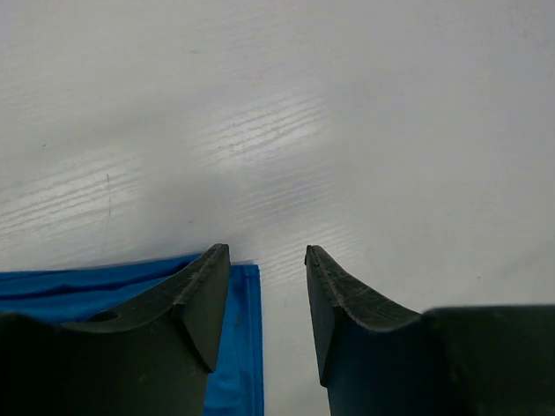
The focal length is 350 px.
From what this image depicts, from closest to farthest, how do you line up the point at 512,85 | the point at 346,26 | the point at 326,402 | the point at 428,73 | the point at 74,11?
the point at 326,402 → the point at 74,11 → the point at 346,26 → the point at 428,73 → the point at 512,85

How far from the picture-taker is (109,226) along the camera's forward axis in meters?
0.195

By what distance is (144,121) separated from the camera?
0.194m

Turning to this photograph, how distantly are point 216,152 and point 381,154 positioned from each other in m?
0.114

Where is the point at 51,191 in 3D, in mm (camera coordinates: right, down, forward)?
(-121, -9, 185)

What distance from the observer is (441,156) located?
25.4cm

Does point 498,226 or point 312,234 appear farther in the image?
point 498,226

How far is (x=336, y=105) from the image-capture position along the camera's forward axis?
0.740 ft

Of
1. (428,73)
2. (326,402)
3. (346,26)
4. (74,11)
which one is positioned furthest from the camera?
(428,73)

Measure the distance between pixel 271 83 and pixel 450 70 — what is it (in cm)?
13.6

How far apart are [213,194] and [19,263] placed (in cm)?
11.0

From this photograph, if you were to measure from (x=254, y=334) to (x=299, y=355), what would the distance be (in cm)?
3.8

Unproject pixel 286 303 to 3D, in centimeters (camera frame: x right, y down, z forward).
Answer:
(0.6, 6.4, 23.1)

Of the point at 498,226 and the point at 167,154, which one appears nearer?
the point at 167,154

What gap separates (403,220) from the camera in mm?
251

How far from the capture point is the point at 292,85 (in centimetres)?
21.6

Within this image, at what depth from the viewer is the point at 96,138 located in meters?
0.188

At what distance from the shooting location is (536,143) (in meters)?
0.279

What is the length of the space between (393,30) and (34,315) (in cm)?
27.8

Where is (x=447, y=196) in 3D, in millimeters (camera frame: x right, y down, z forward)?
(130, -8, 260)

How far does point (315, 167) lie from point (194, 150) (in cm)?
7.8

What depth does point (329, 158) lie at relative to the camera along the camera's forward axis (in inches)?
8.98

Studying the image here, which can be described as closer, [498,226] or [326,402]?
[326,402]
